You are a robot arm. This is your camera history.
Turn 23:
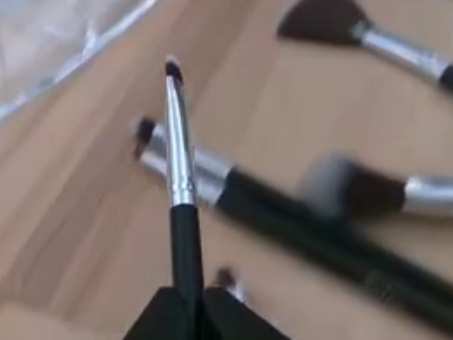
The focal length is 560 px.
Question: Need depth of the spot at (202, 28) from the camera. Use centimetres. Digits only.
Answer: 23.9

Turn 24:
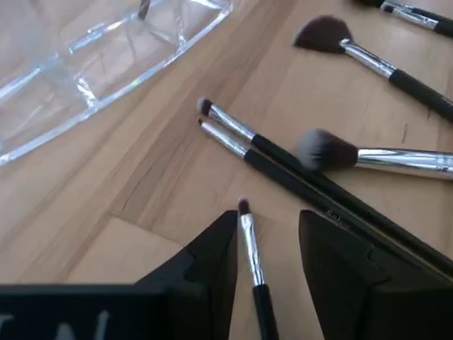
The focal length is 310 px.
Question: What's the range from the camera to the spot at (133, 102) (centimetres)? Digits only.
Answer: 17.7

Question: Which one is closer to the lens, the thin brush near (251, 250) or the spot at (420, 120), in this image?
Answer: thin brush near (251, 250)

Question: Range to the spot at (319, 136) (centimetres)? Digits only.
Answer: 14.0

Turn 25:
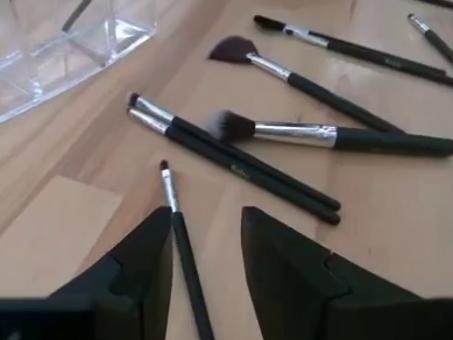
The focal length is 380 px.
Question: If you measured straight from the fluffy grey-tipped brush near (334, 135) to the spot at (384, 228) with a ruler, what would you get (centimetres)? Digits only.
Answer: 5.8

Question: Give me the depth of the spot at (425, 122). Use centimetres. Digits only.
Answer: 25.4

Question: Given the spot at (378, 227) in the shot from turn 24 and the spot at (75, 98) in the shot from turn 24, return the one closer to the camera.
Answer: spot at (378, 227) in the shot from turn 24

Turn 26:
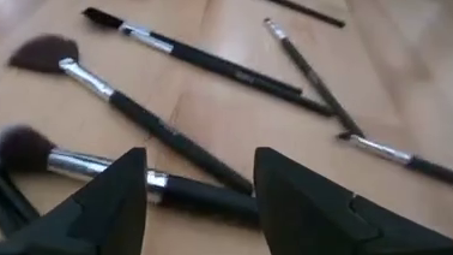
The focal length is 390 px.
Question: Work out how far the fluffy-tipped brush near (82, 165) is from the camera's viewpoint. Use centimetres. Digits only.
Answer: 14.8

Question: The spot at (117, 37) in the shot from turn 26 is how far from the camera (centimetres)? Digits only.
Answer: 24.3

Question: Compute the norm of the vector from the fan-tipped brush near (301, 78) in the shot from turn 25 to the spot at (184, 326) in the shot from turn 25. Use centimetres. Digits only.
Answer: 18.5

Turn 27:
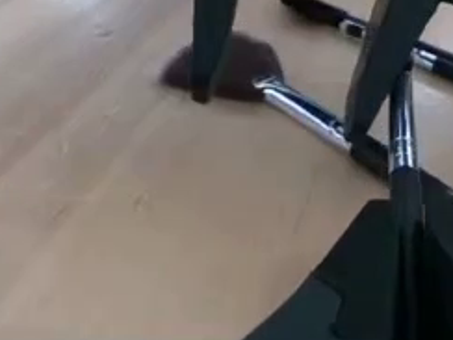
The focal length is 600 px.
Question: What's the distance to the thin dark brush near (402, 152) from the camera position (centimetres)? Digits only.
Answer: 11.4

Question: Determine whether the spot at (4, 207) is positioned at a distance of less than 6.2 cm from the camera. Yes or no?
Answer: No.

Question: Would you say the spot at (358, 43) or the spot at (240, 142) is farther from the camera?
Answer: spot at (358, 43)

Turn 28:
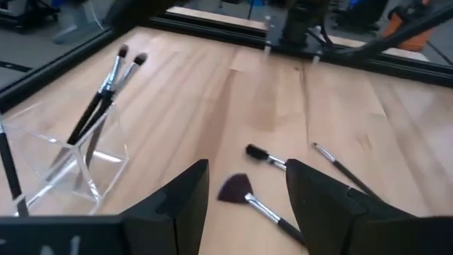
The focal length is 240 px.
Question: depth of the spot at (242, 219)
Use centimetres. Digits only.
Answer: 22.6

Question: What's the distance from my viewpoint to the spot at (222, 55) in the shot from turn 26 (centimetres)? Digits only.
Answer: 26.0

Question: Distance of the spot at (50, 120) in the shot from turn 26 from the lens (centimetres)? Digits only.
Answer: 17.3

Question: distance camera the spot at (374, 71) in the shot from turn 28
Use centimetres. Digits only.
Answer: 49.9

